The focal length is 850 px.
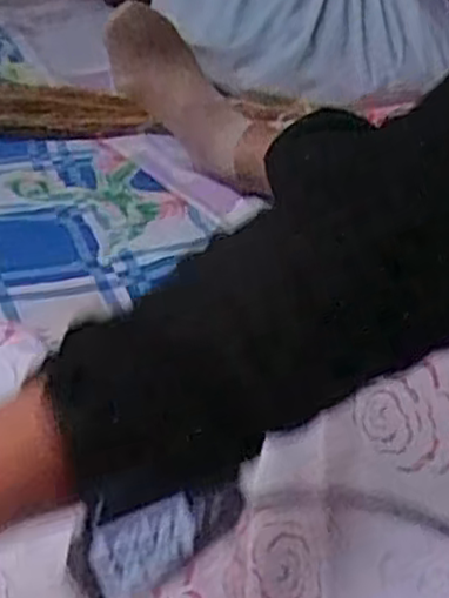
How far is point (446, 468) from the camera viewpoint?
0.507 metres

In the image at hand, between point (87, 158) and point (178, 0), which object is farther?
point (178, 0)

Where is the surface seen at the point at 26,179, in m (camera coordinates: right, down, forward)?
(-0.185, -0.113, 0.817)

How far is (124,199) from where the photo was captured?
2.637ft

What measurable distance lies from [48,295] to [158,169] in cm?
22.3

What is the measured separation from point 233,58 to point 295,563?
2.188 feet

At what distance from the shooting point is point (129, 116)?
3.055ft

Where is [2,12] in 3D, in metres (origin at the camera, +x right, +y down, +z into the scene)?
(-0.354, -0.461, 1.400)

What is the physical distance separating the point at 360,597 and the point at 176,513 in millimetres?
141

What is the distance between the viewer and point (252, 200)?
792 mm

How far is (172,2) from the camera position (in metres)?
1.060

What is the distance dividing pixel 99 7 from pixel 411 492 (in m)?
1.311

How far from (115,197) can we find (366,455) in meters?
0.397

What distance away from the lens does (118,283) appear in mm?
704

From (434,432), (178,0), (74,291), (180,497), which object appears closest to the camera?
(180,497)

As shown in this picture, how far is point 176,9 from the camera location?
3.432ft

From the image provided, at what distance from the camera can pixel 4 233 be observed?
0.748 metres

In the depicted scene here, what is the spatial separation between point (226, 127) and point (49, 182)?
17.9cm

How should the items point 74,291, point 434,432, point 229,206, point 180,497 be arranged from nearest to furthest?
point 180,497, point 434,432, point 74,291, point 229,206

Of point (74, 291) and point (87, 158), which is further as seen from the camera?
point (87, 158)

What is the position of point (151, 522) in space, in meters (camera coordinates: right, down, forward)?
(-0.027, 0.083, 0.321)

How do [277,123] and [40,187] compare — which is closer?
[40,187]

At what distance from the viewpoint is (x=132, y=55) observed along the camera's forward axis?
0.765 m
